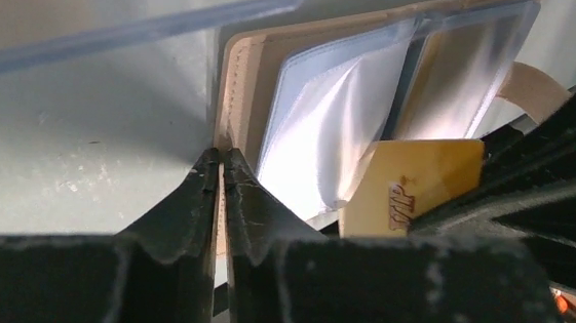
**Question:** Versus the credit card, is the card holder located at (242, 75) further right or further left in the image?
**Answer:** left

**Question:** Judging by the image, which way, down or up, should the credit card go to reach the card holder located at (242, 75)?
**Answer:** up

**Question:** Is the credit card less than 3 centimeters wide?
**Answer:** no

